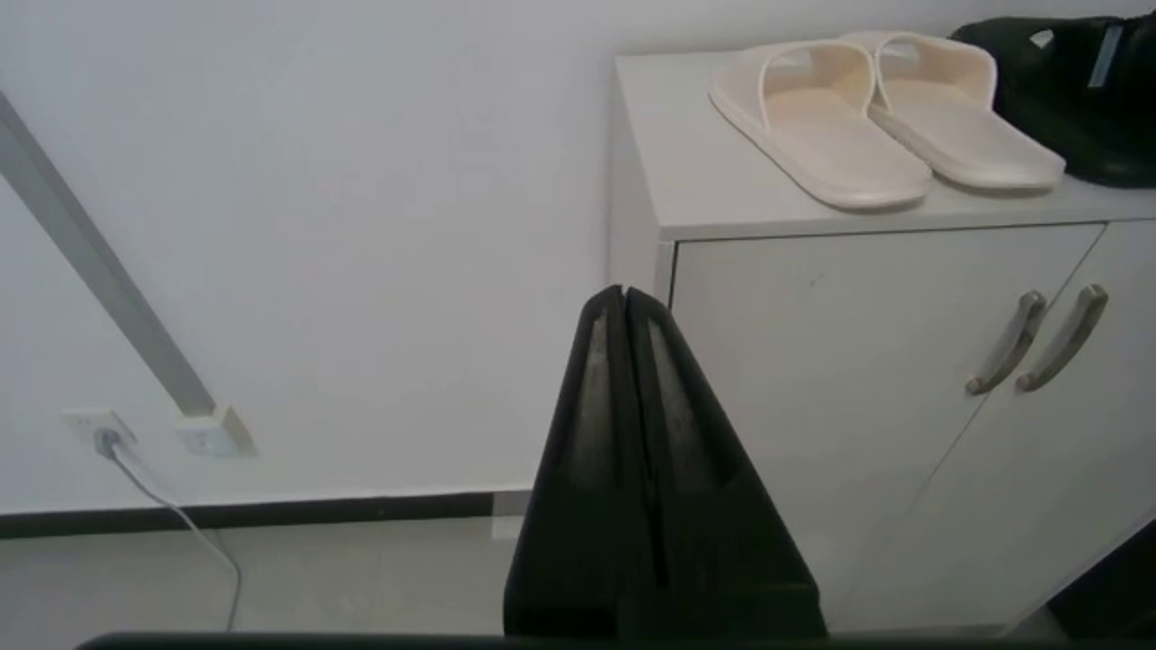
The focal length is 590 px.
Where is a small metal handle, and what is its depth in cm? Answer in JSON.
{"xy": [1093, 297], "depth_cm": 37.5}
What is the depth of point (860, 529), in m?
0.578
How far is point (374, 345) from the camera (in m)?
0.774
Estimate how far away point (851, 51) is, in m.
0.386
